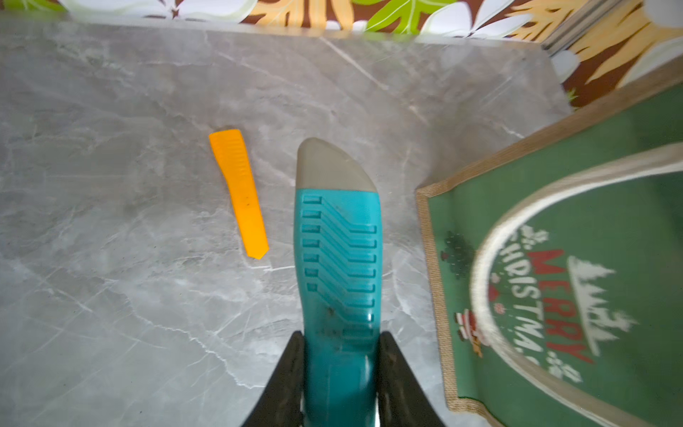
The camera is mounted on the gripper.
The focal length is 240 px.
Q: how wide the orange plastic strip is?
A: Measured across, the orange plastic strip comes to 2.8 cm.
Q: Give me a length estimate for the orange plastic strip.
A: The estimated length of the orange plastic strip is 13.7 cm.
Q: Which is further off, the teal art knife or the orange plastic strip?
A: Out of the teal art knife and the orange plastic strip, the one further from the camera is the orange plastic strip.
